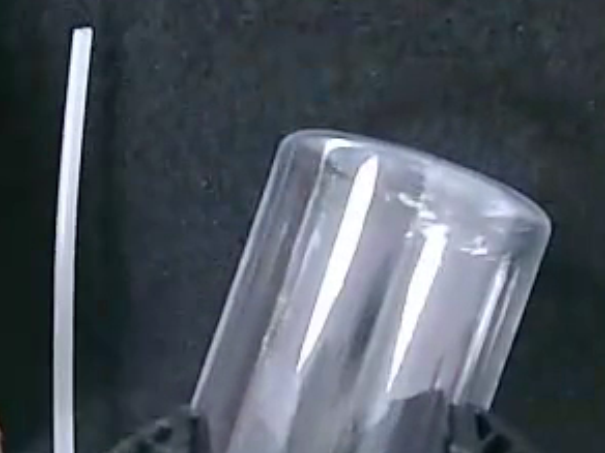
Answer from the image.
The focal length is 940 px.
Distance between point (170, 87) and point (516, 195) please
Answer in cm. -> 6.8 cm
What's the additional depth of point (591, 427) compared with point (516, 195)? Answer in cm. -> 3.0 cm
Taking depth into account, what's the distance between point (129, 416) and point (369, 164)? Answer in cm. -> 6.7 cm
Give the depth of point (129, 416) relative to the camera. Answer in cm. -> 16.1 cm
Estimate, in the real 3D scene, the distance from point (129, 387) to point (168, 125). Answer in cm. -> 4.6 cm
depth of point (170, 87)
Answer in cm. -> 16.7 cm
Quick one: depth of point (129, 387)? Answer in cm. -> 16.2 cm
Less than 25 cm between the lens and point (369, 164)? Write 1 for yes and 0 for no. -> 1
